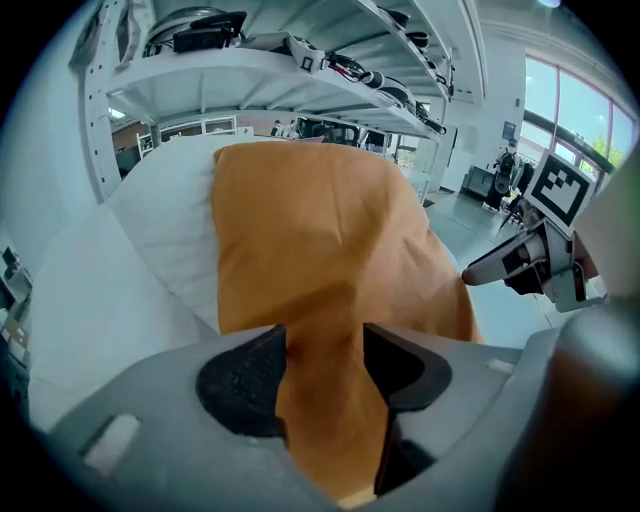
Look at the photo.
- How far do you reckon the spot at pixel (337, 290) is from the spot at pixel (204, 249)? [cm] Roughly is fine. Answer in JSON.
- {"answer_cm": 18}
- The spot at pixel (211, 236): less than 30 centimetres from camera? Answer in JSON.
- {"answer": true}
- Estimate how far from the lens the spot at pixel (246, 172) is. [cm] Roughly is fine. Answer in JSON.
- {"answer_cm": 17}
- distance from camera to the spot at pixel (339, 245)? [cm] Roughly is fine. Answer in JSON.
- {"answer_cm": 15}
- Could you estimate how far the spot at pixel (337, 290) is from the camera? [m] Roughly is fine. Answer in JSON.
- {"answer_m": 0.13}
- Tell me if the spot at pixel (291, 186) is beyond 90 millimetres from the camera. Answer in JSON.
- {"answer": true}
